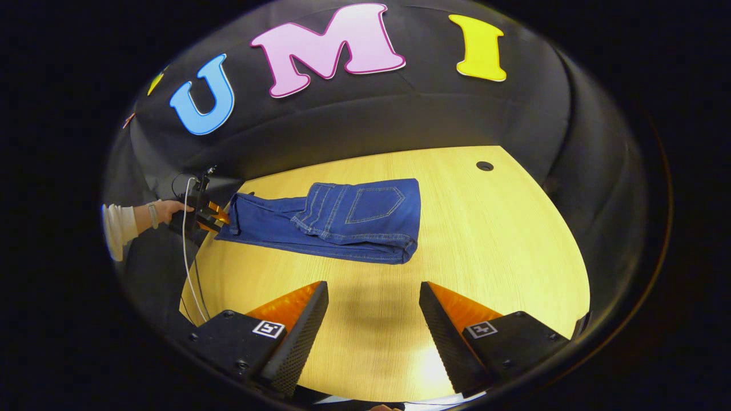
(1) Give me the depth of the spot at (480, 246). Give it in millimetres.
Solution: 289
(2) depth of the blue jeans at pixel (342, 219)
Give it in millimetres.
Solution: 380
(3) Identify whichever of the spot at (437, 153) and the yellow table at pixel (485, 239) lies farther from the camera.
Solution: spot at (437, 153)
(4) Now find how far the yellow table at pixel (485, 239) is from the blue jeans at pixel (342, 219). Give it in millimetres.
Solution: 296
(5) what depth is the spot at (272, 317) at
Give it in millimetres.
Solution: 82
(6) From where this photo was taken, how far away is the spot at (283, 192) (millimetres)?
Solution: 580
